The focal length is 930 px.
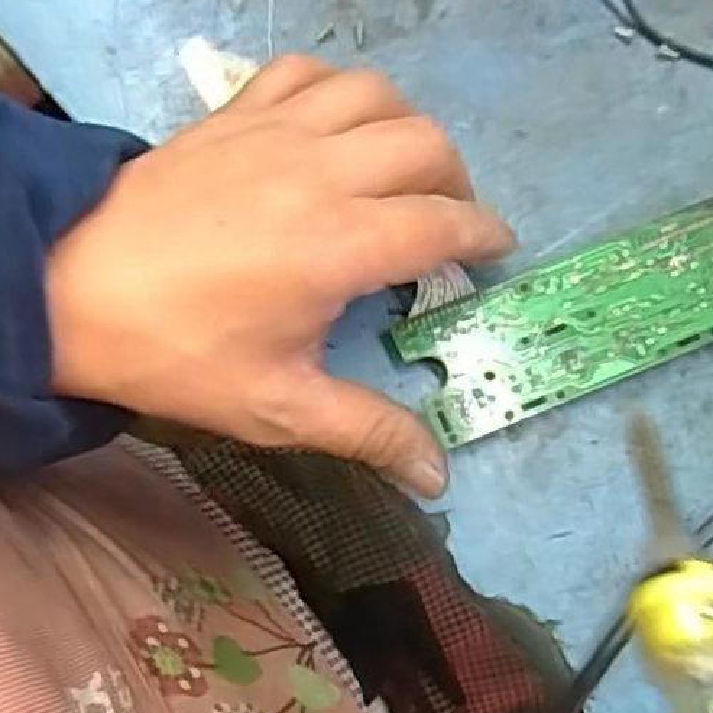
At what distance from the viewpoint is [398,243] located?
280mm

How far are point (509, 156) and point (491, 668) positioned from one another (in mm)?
361

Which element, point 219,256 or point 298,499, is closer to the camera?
point 219,256

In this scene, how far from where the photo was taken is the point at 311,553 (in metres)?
0.570

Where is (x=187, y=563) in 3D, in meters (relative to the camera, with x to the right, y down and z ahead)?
(-0.068, 0.084, 0.369)

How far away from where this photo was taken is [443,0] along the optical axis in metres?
0.392

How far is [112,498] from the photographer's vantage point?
380 mm

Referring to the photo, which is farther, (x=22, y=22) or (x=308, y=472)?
(x=308, y=472)

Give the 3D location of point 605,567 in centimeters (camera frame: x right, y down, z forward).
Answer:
(8.8, 7.5, 31.9)

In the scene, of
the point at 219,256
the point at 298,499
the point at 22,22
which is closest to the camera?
the point at 219,256

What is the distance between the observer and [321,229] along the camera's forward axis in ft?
0.881

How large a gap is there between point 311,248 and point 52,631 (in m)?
0.136

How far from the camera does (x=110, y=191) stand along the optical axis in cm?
28.9

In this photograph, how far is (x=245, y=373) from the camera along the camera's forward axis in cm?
27.7

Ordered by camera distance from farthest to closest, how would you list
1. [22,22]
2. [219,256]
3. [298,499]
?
[298,499] → [22,22] → [219,256]

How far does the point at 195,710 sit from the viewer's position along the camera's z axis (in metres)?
0.308

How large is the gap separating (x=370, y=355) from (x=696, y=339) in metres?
0.117

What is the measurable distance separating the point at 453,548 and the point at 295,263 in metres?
0.119

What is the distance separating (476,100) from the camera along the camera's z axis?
376 mm

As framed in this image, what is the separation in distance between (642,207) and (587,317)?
0.184ft

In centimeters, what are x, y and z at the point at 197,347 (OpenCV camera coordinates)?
(-4.6, -0.1, 27.3)

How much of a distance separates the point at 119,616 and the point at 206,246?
0.133 metres
